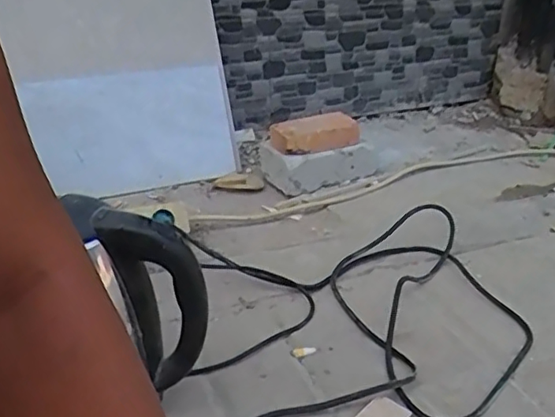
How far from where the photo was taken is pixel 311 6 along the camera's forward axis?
4.674 ft

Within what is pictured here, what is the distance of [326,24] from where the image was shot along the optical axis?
4.798 ft

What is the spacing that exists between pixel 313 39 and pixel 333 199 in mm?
512

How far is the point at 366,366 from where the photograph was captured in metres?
0.702

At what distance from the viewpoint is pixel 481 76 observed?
1.779 m

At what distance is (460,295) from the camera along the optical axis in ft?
2.791

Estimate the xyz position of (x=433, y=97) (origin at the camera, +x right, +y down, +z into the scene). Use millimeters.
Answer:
(443, -314, 1685)

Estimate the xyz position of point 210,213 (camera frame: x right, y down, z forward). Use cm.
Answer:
(-12.4, 0.9, 109.2)

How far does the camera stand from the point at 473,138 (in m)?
1.485

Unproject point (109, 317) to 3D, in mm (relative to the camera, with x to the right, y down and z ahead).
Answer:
(-80, 52, 286)

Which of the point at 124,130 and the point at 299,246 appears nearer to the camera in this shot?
the point at 299,246

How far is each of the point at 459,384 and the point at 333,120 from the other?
24.62 inches

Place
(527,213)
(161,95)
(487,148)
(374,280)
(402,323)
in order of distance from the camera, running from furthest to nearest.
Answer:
1. (487,148)
2. (161,95)
3. (527,213)
4. (374,280)
5. (402,323)

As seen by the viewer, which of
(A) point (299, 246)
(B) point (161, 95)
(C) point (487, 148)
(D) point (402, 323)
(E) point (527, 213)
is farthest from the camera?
(C) point (487, 148)

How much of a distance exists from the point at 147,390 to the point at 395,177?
1.047 meters

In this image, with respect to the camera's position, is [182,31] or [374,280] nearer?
[374,280]

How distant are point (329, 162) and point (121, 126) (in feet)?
1.412

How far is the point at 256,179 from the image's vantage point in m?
1.220

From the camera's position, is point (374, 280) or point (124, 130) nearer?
point (374, 280)

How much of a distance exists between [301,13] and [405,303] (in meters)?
0.841

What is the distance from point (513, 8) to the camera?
178.6cm

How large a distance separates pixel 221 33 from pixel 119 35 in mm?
227

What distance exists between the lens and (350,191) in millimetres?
1178
